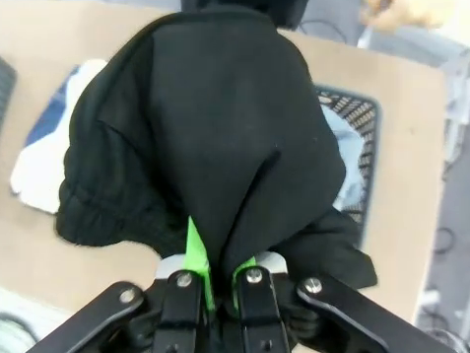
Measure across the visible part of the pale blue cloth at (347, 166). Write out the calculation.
Physical size ≈ 12.4 cm
Endpoints: (342, 118), (352, 204)
Size in the image = √((352 - 342)² + (204 - 118)²) = 87 px
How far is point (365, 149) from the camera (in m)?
0.520
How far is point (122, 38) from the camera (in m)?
0.641
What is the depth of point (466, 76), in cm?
157.9
